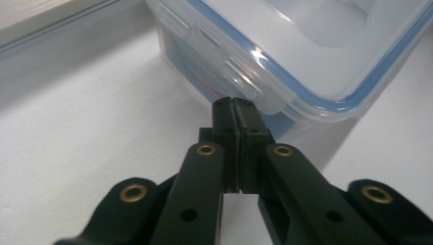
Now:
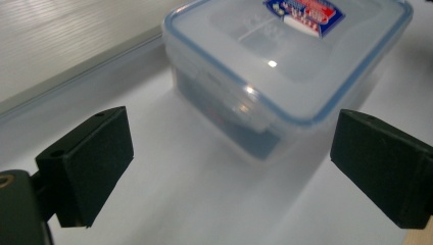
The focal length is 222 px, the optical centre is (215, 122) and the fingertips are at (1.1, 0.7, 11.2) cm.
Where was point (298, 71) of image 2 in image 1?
[324, 35]
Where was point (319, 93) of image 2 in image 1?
[352, 66]
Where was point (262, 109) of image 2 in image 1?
[276, 84]
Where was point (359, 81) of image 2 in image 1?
[403, 56]
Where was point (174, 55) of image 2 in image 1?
[155, 6]
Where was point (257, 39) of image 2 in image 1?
out of view
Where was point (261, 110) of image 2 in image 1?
[275, 85]
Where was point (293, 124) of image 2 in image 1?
[318, 106]
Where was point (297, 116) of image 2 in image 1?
[323, 96]
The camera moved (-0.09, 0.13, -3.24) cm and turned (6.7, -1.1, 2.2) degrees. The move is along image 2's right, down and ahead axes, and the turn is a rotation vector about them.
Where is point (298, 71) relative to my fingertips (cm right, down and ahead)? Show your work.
Match in image 1: (324, 35)
Lens distortion: small
With the camera's turn undone = (324, 35) rotated by (-6.7, 1.1, -2.2) degrees = (322, 59)
Shift in x = 322 - 298 = 24 px
Pixels from centre = 322 - 215 = 107 px
Depth = (focal length · move right - pixels from centre · move ahead) / shift = (222 · (-0.09) - 107 · (-3.24)) / 24 = (-19.98 - (-346.68)) / 24 = 326.7 / 24 = 13.6 cm
Right of the camera = (x - centre x) · depth / focal length = (298 - 215) · 13.6 / 222 = 5.1 cm
Down from the camera = (y - centre y) · depth / focal length = (71 - 122) · 13.6 / 222 = -3.1 cm
Offset = (right, down, depth) - fingertips = (5.1, -3.1, 13.6) - (1.1, 0.7, 11.2) = (4.0, -3.8, 2.4) cm
Between the fingers? no
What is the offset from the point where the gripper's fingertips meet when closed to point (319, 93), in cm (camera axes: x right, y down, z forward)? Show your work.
Match in image 1: (352, 66)
Lens distortion: small
With the camera's turn undone = (352, 66) rotated by (-6.7, 1.1, -2.2) degrees = (353, 87)
Shift in x = 353 - 319 = 34 px
Pixels from centre = 353 - 215 = 138 px
Depth = (focal length · move right - pixels from centre · move ahead) / shift = (222 · (-0.09) - 138 · (-3.24)) / 34 = (-19.98 - (-447.12)) / 34 = 427.14 / 34 = 12.6 cm
Right of the camera = (x - centre x) · depth / focal length = (319 - 215) · 12.6 / 222 = 5.9 cm
Down from the camera = (y - centre y) · depth / focal length = (93 - 122) · 12.6 / 222 = -1.6 cm
Offset = (right, down, depth) - fingertips = (5.9, -1.6, 12.6) - (1.1, 0.7, 11.2) = (4.8, -2.3, 1.4) cm
Between the fingers? no
